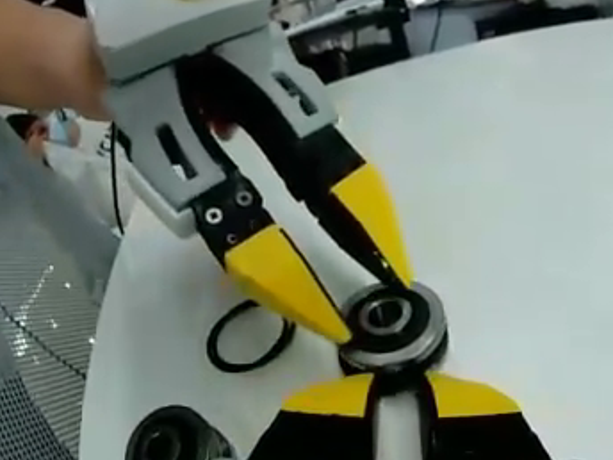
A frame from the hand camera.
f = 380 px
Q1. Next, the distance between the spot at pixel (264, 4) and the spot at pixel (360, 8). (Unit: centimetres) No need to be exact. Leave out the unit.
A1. 52

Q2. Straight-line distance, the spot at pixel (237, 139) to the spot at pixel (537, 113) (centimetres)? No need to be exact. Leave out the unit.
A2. 35

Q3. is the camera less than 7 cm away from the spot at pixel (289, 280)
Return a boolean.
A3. False

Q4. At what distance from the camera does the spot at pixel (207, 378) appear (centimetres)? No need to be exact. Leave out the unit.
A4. 16

